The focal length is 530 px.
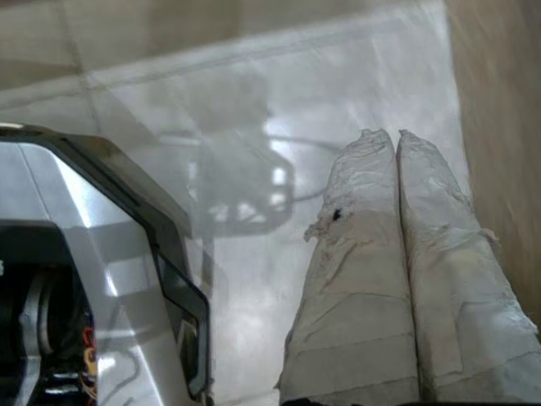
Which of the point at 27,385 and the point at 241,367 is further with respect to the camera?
the point at 241,367

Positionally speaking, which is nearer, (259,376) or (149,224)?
(149,224)

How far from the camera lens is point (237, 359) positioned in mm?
974

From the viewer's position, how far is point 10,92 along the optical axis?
2.748ft

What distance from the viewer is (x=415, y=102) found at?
0.87m

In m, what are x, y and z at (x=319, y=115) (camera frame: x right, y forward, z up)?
(0.081, 0.868, 0.144)

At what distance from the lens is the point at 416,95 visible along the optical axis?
2.837 feet

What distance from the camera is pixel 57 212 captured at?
65.2 cm

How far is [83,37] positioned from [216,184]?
29.3 cm

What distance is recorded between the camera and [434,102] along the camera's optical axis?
2.846ft

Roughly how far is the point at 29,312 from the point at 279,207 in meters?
0.39

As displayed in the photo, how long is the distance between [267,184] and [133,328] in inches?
12.62

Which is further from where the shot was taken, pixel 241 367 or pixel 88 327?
pixel 241 367

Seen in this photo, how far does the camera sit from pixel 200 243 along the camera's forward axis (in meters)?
0.92

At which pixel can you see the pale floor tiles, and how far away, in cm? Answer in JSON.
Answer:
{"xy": [329, 89], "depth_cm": 85.8}

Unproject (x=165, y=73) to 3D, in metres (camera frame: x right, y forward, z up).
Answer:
(-0.157, 0.841, 0.199)

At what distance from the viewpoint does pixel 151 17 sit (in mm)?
815

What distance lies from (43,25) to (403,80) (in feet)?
1.80
